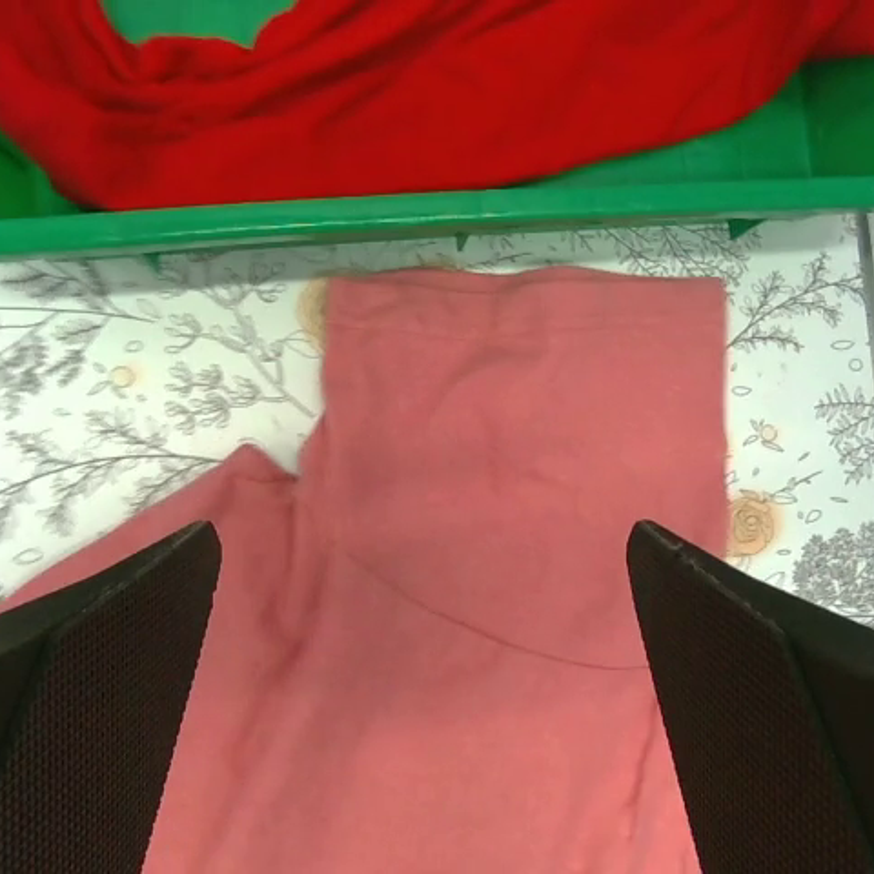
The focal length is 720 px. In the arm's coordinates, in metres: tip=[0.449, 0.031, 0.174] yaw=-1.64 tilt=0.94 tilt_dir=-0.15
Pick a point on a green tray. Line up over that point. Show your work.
Green tray: at (851, 137)
Spot straight below the gripper: (388, 512)
Error right in the image ≈ 0.196 m
Error up in the image ≈ 0.161 m
Image right, in the arm's axes = (cos(yaw), sin(yaw)) = (cos(-1.64), sin(-1.64)) = (-0.069, -0.998)
Image up, in the arm's axes = (-sin(yaw), cos(yaw)) = (0.998, -0.069)
Move = error right × image right + error up × image up = 0.196 × (-0.069, -0.998) + 0.161 × (0.998, -0.069) = (0.147, -0.207) m
Target = tip + move = (0.449, 0.031) + (0.147, -0.207) = (0.596, -0.176) m
Length of the move = √(0.147² + (-0.207)²) = 0.254 m
Lined up already (within 0.02 m)? 0.254 ≥ 0.02, so no
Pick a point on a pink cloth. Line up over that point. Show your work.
Pink cloth: at (421, 700)
Spot straight below the gripper: (388, 512)
Error right in the image ≈ 0.015 m
Error up in the image ≈ -0.081 m
Image right, in the arm's axes = (cos(yaw), sin(yaw)) = (cos(-1.64), sin(-1.64)) = (-0.069, -0.998)
Image up, in the arm's axes = (-sin(yaw), cos(yaw)) = (0.998, -0.069)
Move = error right × image right + error up × image up = 0.015 × (-0.069, -0.998) + (-0.081) × (0.998, -0.069) = (-0.082, -0.009) m
Target = tip + move = (0.449, 0.031) + (-0.082, -0.009) = (0.367, 0.022) m
Length of the move = √((-0.082)² + (-0.009)²) = 0.082 m
Lined up already (within 0.02 m)? 0.082 ≥ 0.02, so no
